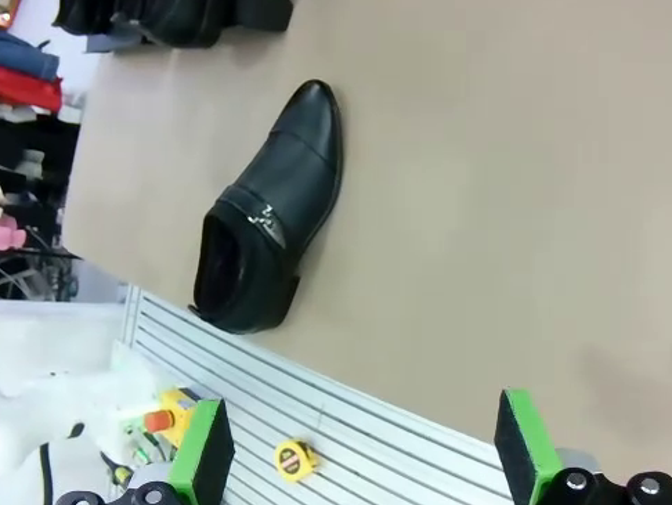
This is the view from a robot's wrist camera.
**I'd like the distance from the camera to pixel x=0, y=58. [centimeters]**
129.1

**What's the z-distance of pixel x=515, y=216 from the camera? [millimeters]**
404

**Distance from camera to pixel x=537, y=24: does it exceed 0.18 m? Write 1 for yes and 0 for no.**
1

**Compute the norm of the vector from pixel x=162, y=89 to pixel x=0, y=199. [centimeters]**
115.9

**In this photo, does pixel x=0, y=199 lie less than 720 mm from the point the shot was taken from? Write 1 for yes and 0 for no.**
0

